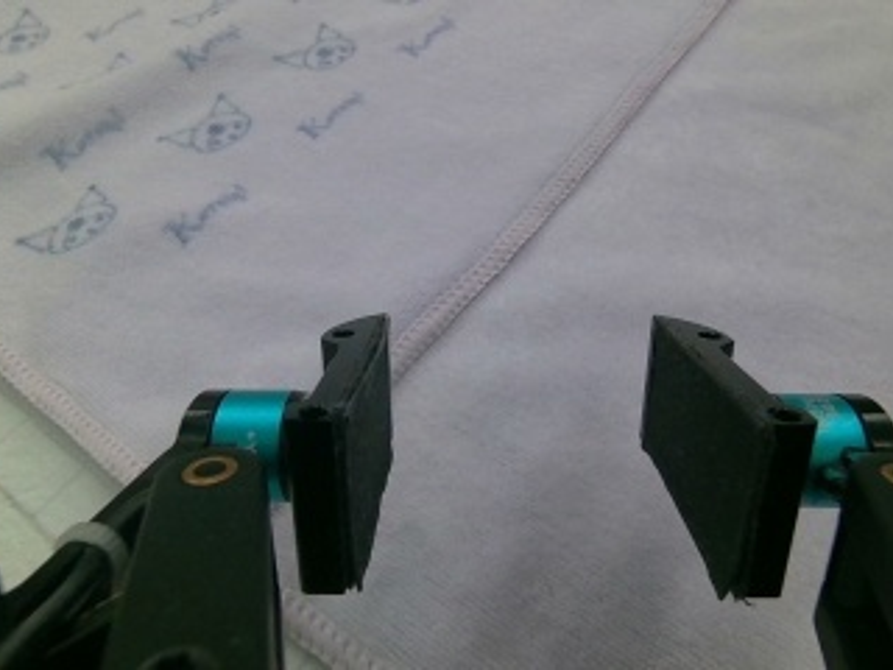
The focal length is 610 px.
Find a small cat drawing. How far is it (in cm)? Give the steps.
Pixel: (85, 224)
Edges: (40, 251), (108, 202)
Size in pixels = sqrt((108 - 40)^2 + (251 - 202)^2) = 84 px
Real size: about 2.5 cm
Distance from the camera = focal length * real size / size in pixels = 610 * 2.5 / 84 = 18.2 cm
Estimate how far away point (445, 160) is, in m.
0.197
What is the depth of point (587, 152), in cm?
19.6
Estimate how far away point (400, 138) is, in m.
0.204
